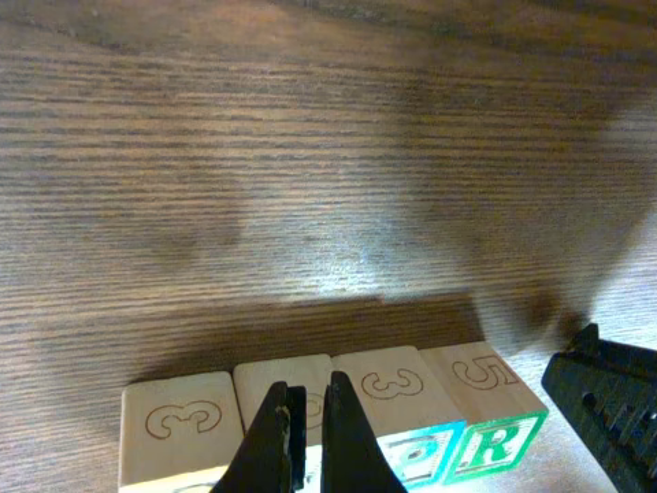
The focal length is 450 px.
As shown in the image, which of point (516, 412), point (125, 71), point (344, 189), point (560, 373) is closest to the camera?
point (125, 71)

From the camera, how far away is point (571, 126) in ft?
0.410

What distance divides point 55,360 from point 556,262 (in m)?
0.154

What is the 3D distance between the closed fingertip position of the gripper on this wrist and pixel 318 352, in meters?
0.042

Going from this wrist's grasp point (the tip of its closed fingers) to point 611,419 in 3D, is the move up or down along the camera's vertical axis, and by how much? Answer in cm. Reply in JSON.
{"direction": "down", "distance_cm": 2.4}

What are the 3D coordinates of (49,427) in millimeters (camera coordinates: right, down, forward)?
(-77, 50, 117)

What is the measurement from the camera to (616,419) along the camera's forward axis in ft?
0.499

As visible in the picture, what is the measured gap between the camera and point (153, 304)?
0.109 m

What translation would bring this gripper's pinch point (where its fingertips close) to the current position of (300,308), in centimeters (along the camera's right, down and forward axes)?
(-0.1, -1.6, 3.1)

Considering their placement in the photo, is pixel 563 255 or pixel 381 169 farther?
pixel 563 255

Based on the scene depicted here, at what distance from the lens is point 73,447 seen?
12.3 centimetres

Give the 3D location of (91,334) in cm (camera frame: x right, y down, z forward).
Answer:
(-6.0, 2.2, 10.7)

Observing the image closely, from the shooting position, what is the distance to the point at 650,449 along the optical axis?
0.145m

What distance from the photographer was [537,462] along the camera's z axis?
0.753 ft

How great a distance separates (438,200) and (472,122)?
2.2 cm

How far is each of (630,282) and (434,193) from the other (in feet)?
0.341

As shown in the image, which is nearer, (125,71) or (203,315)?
(125,71)

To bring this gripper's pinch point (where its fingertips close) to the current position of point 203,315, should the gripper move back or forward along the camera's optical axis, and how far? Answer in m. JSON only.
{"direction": "forward", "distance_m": 0.021}

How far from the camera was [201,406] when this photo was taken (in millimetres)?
114

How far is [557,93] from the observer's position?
118 millimetres

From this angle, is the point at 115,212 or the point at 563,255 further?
the point at 563,255

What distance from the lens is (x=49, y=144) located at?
8.3cm

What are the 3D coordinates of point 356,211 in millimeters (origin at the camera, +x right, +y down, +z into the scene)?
(7, -9, 115)

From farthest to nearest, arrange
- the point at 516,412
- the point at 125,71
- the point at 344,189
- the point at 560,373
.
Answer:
the point at 560,373 > the point at 516,412 > the point at 344,189 > the point at 125,71

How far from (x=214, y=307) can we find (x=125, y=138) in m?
0.048

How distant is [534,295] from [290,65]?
0.116 m

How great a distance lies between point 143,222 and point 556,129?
0.360ft
